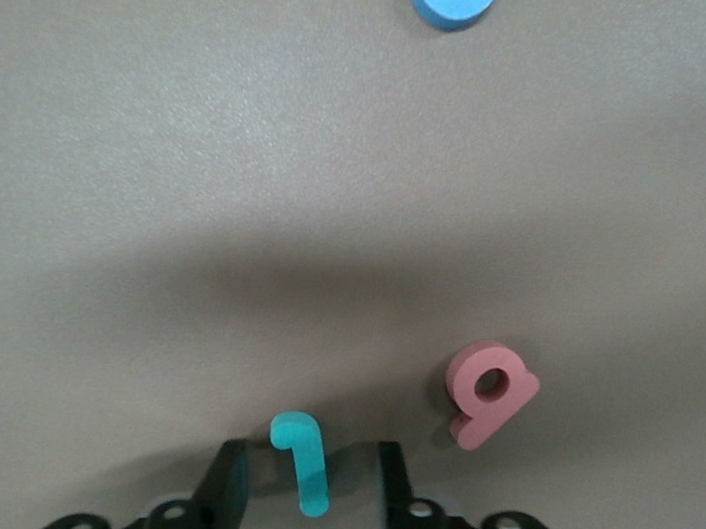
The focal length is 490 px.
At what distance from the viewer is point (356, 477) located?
0.159 metres

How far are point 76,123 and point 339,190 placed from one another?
2.98 inches

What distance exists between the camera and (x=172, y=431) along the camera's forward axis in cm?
14.9

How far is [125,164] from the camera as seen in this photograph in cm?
13.8

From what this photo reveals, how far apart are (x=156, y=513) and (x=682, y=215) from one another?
180mm

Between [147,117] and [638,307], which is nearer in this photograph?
[147,117]

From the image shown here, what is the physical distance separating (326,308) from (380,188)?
4.0 centimetres

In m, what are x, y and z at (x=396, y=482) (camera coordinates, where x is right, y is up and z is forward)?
(0.012, -0.059, 0.130)

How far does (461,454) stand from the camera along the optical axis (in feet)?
0.536

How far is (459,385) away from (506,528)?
0.052m

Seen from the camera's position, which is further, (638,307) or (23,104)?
(638,307)

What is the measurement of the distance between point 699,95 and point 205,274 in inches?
6.47

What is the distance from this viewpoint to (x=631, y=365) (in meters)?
0.168

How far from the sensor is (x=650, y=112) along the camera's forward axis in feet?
0.518

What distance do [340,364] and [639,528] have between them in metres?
0.128

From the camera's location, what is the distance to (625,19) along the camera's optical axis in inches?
6.04

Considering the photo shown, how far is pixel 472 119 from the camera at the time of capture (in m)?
0.151

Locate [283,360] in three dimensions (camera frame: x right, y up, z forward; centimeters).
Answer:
(-2.1, -3.0, 15.1)

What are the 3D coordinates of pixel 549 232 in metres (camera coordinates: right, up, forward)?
(0.062, 0.010, 0.158)

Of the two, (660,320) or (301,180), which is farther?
(660,320)

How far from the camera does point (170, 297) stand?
0.144m
